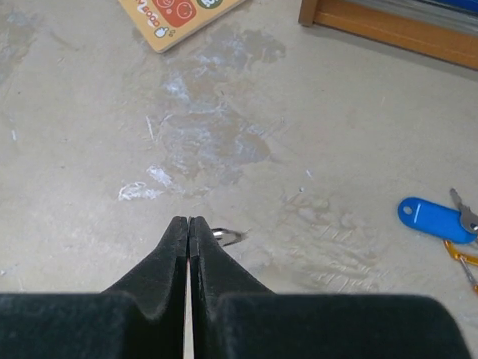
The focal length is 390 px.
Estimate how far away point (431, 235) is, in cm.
25.9
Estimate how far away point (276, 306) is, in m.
0.03
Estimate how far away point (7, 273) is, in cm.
29.3
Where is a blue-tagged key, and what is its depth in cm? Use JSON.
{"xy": [426, 217], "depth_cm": 25.7}
